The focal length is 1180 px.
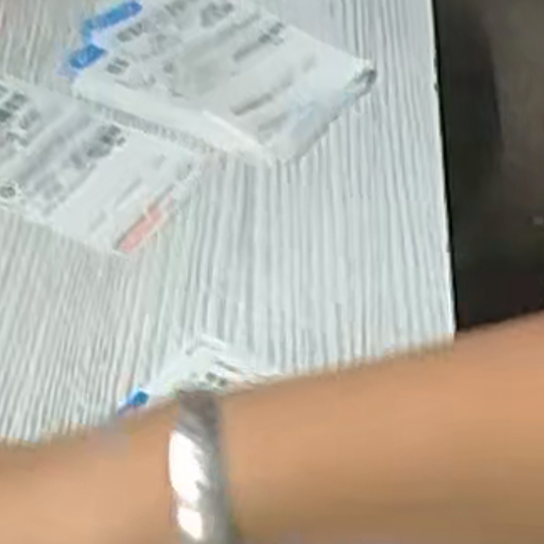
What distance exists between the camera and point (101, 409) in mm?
452

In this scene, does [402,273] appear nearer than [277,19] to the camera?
Yes

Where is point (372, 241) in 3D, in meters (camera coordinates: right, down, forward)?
(0.043, -0.013, 0.509)

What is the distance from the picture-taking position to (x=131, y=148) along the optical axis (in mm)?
557

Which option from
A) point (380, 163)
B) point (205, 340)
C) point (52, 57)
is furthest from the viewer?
point (52, 57)

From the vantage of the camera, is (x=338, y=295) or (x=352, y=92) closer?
(x=338, y=295)

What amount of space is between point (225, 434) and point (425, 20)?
0.383 metres

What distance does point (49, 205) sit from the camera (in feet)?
1.735

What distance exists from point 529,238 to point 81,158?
3.236 feet

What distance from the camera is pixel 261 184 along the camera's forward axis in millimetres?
537

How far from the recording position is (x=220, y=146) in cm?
55.5

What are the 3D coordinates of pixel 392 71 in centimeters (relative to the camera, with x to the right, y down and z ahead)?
(5.9, -9.7, 58.8)

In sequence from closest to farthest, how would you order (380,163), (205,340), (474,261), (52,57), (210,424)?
1. (210,424)
2. (205,340)
3. (380,163)
4. (52,57)
5. (474,261)

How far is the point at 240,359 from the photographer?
0.462m

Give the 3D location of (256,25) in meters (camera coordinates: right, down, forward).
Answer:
(-0.007, -0.123, 0.614)

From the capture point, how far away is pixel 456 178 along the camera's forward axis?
1406 mm

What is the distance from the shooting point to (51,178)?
1.777 feet

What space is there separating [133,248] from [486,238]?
979 millimetres

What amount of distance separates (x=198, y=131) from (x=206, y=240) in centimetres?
7.3

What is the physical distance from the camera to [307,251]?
1.658ft

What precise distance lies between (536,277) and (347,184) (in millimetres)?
959

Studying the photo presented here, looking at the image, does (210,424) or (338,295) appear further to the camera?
(338,295)

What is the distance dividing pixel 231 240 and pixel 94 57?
0.463ft
